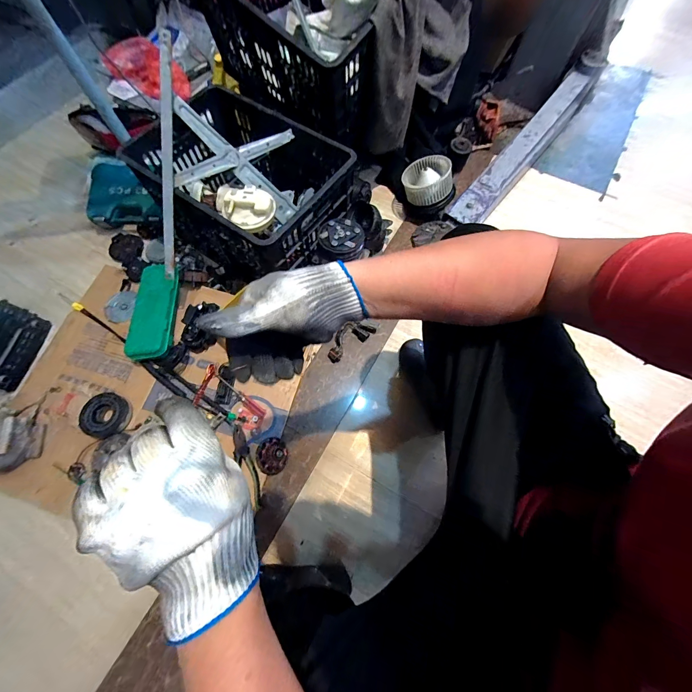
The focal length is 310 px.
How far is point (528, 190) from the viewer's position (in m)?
1.145

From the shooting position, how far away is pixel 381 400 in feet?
2.624

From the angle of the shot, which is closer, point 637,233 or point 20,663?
point 20,663

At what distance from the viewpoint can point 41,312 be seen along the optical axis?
890 millimetres

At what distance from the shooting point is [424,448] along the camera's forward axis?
0.750 metres

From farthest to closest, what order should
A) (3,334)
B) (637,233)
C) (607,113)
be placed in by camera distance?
(607,113)
(637,233)
(3,334)

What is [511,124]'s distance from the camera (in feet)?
4.059

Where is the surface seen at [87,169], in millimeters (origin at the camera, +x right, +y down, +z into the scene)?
(-920, -629, 1093)

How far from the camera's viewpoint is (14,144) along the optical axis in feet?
3.865

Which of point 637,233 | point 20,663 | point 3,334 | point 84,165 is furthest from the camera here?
point 637,233

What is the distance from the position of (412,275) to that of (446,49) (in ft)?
3.562

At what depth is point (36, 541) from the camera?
2.307 ft

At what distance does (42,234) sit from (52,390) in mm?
559

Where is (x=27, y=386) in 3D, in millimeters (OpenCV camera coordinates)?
(-850, 109, 821)

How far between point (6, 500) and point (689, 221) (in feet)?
7.852

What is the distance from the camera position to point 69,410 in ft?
2.593

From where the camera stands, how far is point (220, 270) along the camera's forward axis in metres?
0.933

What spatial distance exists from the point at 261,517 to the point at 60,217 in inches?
45.95

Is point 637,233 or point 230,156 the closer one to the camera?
point 230,156

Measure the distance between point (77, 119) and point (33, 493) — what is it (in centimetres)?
111.5

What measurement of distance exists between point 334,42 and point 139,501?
3.454 ft

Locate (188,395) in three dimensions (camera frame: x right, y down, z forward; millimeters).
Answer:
(-404, 128, 788)

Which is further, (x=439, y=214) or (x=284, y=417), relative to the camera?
(x=439, y=214)
